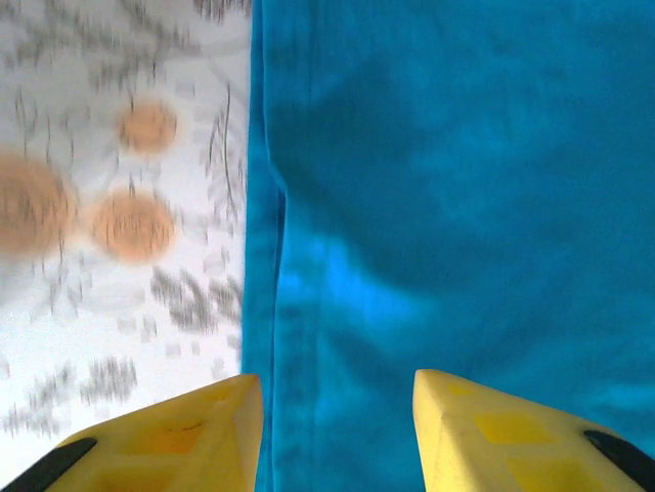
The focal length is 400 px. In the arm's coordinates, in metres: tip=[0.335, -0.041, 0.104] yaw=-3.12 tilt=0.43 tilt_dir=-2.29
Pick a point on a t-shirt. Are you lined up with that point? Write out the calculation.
T-shirt: pixel (275, 309)
Going straight down, the gripper lands at: (278, 300)
Offset right in the picture ≈ -0.001 m
Offset up in the picture ≈ -0.003 m
Picture right, in the arm's axes = (cos(yaw), sin(yaw)) = (cos(-3.12), sin(-3.12)) = (-1.000, -0.022)
Picture up, in the arm's axes = (-sin(yaw), cos(yaw)) = (0.022, -1.000)
Move = offset right × picture right + offset up × picture up = -0.001 × (-1.000, -0.022) + (-0.003) × (0.022, -1.000) = (0.001, 0.003) m
Target = tip + move = (0.335, -0.041) + (0.001, 0.003) = (0.336, -0.038) m
Length of the move = √(0.001² + 0.003²) = 0.003 m
Lined up (within 0.02 m)? 0.003 < 0.02, so yes
